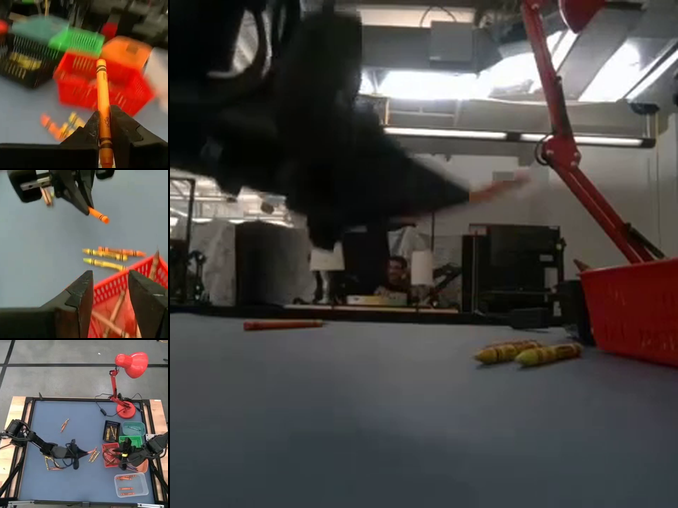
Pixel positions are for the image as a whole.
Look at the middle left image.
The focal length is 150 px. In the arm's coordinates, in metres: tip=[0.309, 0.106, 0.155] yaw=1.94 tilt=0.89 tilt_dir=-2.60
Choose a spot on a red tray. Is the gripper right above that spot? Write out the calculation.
Red tray: pixel (127, 315)
Going straight down, the gripper lands at: (123, 312)
Error right in the image: about 0.005 m
Error up in the image: about -0.005 m
Image right, in the arm's axes = (cos(yaw), sin(yaw)) = (cos(1.94), sin(1.94)) = (-0.361, 0.933)
Image up, in the arm's axes = (-sin(yaw), cos(yaw)) = (-0.933, -0.361)
Move = error right * image right + error up * image up = 0.005 * (-0.361, 0.933) + (-0.005) * (-0.933, -0.361) = (0.003, 0.006) m
Target = tip + move = (0.309, 0.106) + (0.003, 0.006) = (0.312, 0.112) m
Length of the move = sqrt(0.003^2 + 0.006^2) = 0.007 m
Lined up (within 0.02 m)? 0.007 < 0.02, so yes
